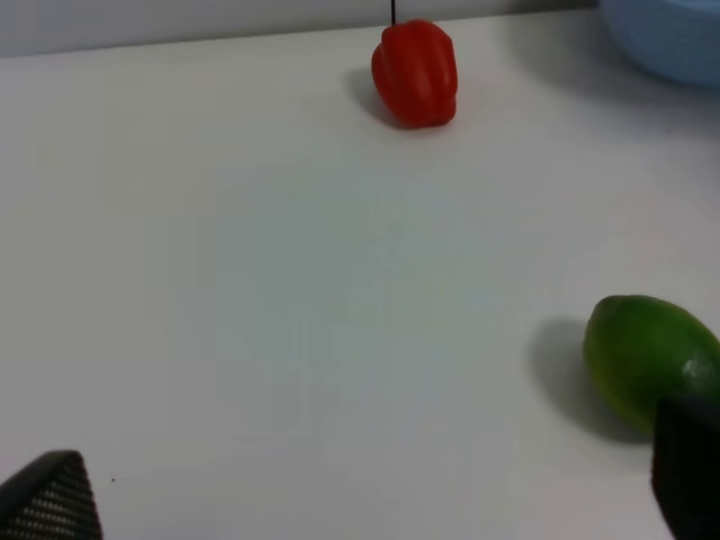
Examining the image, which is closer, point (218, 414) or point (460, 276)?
point (218, 414)

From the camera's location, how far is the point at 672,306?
36.0 centimetres

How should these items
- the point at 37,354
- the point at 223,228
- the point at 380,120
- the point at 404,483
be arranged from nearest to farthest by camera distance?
the point at 404,483
the point at 37,354
the point at 223,228
the point at 380,120

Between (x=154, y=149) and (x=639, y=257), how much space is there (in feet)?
1.218

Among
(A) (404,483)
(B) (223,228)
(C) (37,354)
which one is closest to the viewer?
(A) (404,483)

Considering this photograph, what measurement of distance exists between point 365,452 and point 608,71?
0.403m

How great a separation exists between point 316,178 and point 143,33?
26.1 cm

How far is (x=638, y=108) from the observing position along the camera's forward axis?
553 mm

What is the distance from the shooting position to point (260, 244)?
476 millimetres

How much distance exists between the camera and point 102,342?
0.427m

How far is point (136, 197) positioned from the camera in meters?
0.513

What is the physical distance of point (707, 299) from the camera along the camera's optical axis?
1.402 feet

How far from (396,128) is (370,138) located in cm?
2.4

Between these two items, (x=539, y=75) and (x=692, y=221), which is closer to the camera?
(x=692, y=221)

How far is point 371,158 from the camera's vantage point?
53.1 cm

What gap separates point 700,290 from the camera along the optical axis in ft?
1.418

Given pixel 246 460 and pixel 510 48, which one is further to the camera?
pixel 510 48

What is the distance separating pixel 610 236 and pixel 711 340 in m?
0.136

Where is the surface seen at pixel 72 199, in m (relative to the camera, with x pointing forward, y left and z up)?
(0.514, 0.213, 0.050)

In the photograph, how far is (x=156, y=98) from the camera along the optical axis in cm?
59.5

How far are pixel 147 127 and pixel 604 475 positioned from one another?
0.430 metres

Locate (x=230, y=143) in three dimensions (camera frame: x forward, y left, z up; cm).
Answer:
(55.1, 10.3, 9.9)

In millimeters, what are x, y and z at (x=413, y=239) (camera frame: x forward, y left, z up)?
(473, -38, 19)
